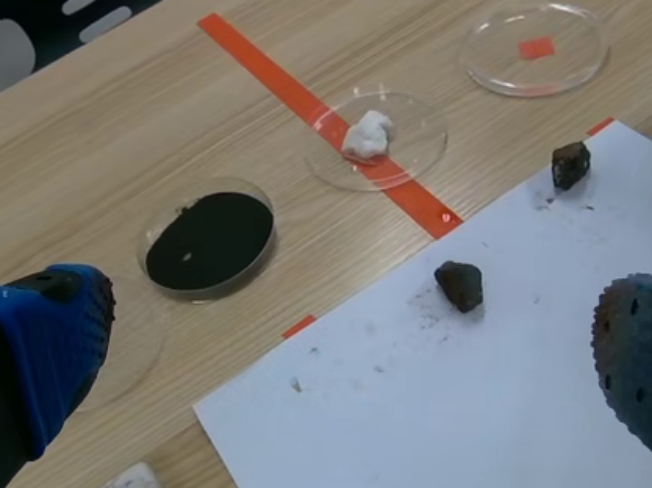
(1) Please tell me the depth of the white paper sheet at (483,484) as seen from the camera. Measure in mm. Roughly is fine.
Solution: 250 mm
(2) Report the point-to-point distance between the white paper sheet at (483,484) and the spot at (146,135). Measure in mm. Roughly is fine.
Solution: 323 mm
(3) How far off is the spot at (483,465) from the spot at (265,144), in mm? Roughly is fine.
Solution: 245 mm
